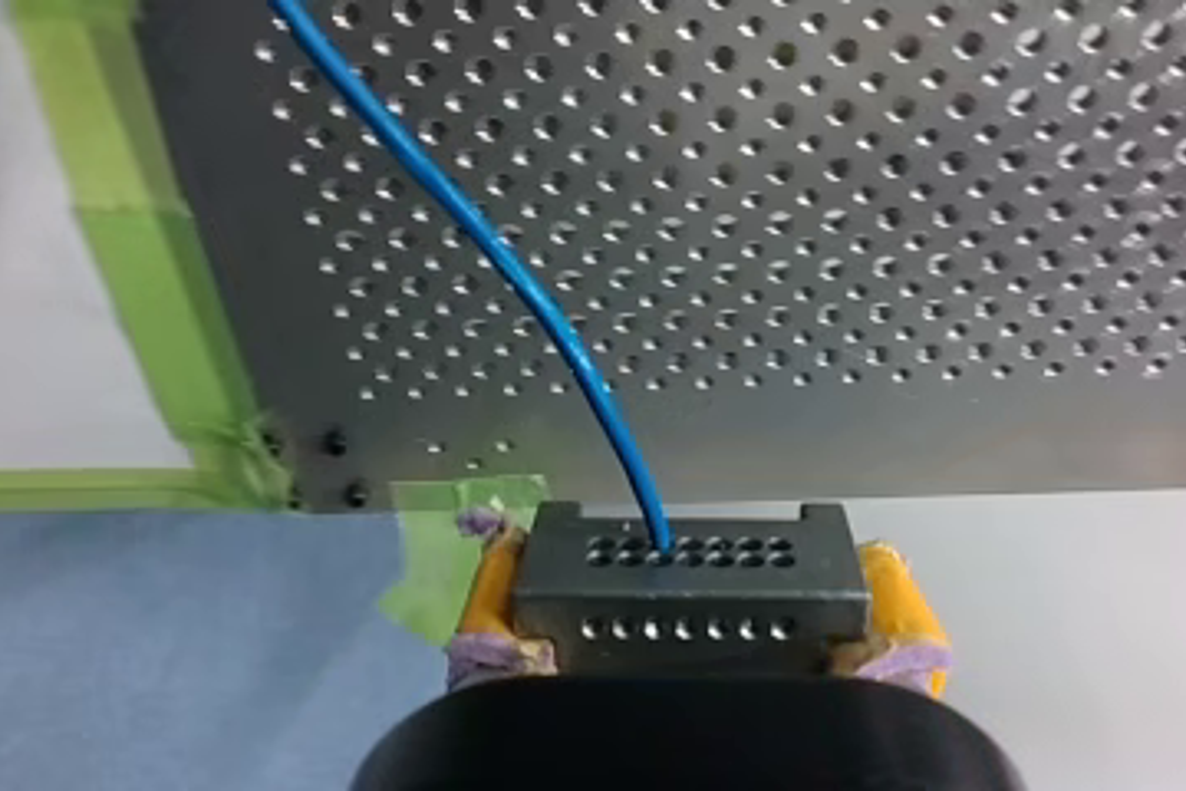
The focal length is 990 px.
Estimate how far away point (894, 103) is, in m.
0.34
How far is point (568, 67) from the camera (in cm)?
33.1
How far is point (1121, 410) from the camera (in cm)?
41.3
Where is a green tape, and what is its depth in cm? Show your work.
Location: (426, 601)
Edge pixels: (387, 610), (480, 478)
Size in the image = √((480 - 387)² + (610 - 478)²) = 161 px
Actual size ≈ 7.0 cm
Depth = focal length × actual size / size in the image = 990 × 7.0 / 161 = 43.0 cm
